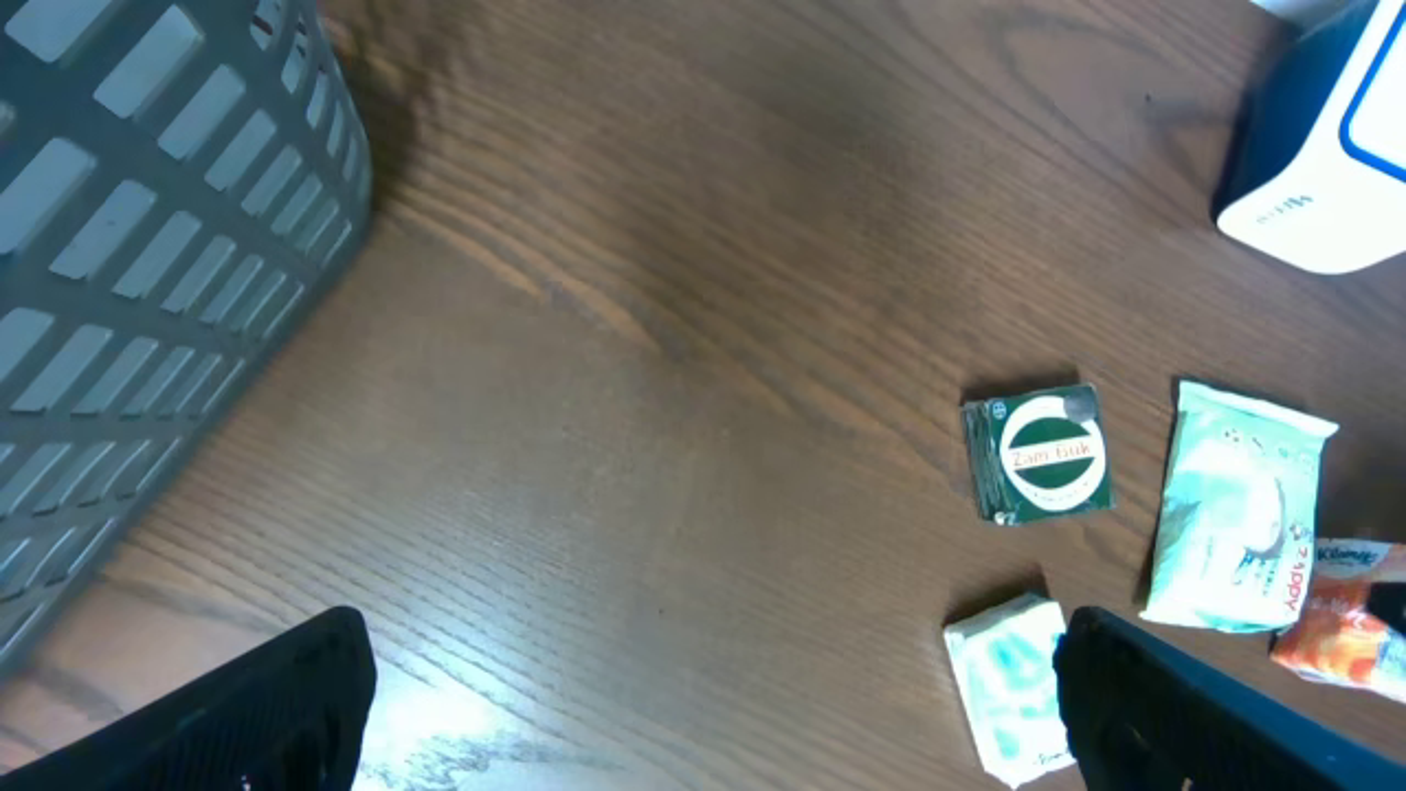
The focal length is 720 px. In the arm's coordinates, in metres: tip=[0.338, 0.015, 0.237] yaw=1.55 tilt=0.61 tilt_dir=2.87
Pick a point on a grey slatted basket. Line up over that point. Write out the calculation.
Grey slatted basket: pixel (187, 150)
Where the gripper would land: (611, 537)
Offset right in the image ≈ -0.119 m
Offset up in the image ≈ 0.107 m
Image right, in the arm's axes = (cos(yaw), sin(yaw)) = (cos(1.55), sin(1.55)) = (0.021, 1.000)
Image up, in the arm's axes = (-sin(yaw), cos(yaw)) = (-1.000, 0.021)
Move = offset right * image right + offset up * image up = -0.119 * (0.021, 1.000) + 0.107 * (-1.000, 0.021) = (-0.109, -0.117) m
New position = tip + move = (0.338, 0.015) + (-0.109, -0.117) = (0.229, -0.102) m
Length of the move = sqrt((-0.109)^2 + (-0.117)^2) = 0.160 m
Lined up before moving (within 0.02 m)? 0.160 >= 0.02, so no
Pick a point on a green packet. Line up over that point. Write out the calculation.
Green packet: pixel (1038, 449)
Where the gripper would land: (611, 537)
Offset right in the image ≈ 0.202 m
Offset up in the image ≈ 0.045 m
Image right, in the arm's axes = (cos(yaw), sin(yaw)) = (cos(1.55), sin(1.55)) = (0.021, 1.000)
Image up, in the arm's axes = (-sin(yaw), cos(yaw)) = (-1.000, 0.021)
Move = offset right * image right + offset up * image up = 0.202 * (0.021, 1.000) + 0.045 * (-1.000, 0.021) = (-0.041, 0.203) m
New position = tip + move = (0.338, 0.015) + (-0.041, 0.203) = (0.297, 0.218) m
Length of the move = sqrt((-0.041)^2 + 0.203^2) = 0.207 m
Lined up before moving (within 0.02 m)? 0.207 >= 0.02, so no
